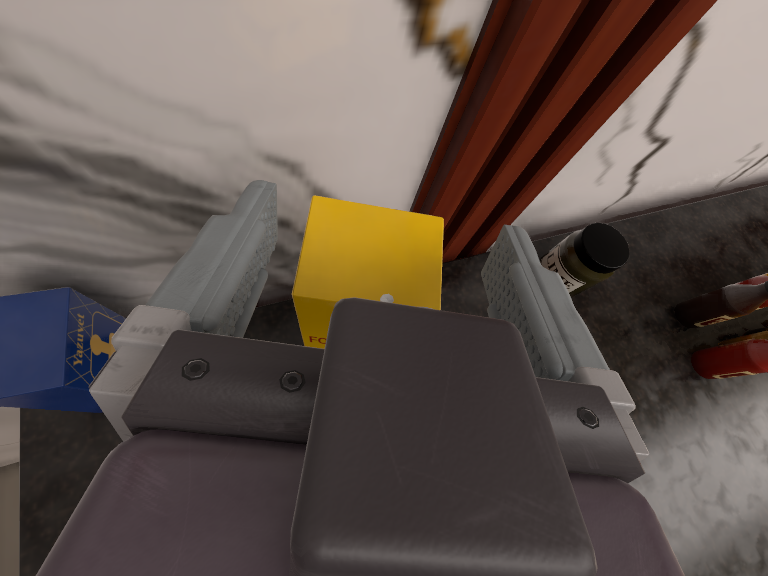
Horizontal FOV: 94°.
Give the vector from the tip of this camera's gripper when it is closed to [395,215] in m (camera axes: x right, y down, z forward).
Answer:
(0.005, -0.016, 0.042)

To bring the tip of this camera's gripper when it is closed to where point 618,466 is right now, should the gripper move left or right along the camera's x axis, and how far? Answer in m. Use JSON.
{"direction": "right", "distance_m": 0.043}

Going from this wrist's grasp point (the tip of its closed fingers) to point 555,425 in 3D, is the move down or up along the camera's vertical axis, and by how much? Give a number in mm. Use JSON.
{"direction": "down", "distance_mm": 52}

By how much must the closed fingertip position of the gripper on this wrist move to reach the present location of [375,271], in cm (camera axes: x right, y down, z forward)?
(-0.6, 1.6, 2.8)

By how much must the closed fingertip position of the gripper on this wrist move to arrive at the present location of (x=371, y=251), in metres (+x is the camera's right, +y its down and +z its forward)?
(-0.008, 0.005, 0.031)

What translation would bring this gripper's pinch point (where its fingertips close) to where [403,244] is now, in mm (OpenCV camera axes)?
(9, 1, 36)

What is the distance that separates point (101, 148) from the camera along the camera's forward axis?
20.3cm

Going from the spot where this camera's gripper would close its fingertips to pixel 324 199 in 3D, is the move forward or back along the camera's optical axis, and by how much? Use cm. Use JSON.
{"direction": "forward", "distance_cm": 3.8}

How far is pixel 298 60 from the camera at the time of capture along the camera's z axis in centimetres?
19.1

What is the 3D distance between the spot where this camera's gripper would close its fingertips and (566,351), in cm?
8.6

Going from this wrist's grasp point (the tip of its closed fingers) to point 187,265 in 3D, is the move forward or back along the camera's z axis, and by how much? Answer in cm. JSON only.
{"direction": "back", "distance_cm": 5.8}

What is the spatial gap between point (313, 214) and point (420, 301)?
73 millimetres

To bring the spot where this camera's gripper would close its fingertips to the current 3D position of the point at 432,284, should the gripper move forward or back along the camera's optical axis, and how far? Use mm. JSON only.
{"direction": "forward", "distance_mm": 30}

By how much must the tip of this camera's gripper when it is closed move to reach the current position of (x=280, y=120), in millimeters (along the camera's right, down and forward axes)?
(-67, -80, 67)

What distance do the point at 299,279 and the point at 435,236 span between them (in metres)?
0.077

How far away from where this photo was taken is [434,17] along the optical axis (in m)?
0.193

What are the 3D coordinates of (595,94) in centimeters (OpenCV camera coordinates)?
(16.3, -14.9, 27.5)

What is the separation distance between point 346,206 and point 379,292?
0.053 m

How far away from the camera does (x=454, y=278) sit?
49.6 cm

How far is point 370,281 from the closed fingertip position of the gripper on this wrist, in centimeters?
3.4
